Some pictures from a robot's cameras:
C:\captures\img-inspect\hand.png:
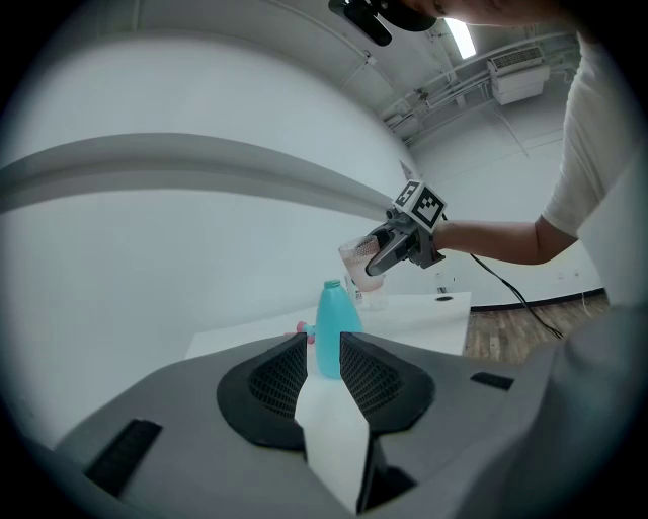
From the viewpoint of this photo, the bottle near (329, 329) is 7.8 inches away.
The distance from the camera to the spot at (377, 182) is 42.8 inches.
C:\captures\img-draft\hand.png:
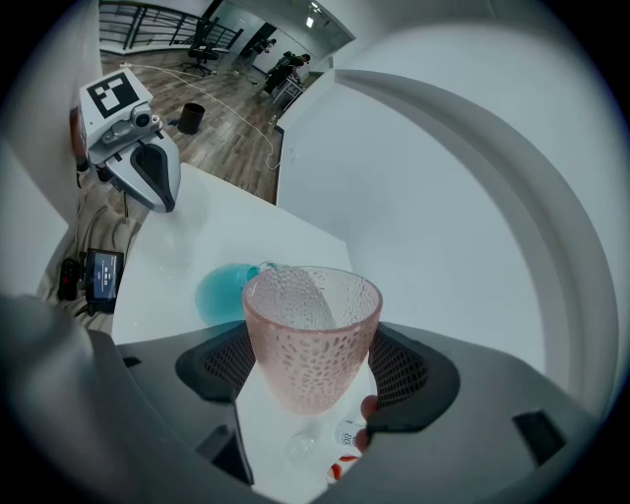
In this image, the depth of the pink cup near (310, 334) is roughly 2.1 inches.
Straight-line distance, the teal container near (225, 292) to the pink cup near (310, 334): 5.4 inches.
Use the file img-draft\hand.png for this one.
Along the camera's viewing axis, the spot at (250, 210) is 13.3 inches out.
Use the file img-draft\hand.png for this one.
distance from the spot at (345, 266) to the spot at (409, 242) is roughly 10.0 inches
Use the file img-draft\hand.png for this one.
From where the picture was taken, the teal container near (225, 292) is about 5.8 inches away.
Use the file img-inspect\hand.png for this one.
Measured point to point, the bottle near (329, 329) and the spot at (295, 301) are 21.0 inches apart.
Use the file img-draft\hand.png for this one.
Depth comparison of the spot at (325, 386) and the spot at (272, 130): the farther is the spot at (272, 130).
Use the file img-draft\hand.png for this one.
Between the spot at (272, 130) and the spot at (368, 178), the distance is 105.0 inches.
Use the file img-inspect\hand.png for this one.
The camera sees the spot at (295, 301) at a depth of 27.7 inches.
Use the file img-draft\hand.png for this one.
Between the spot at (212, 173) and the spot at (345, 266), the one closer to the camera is the spot at (345, 266).
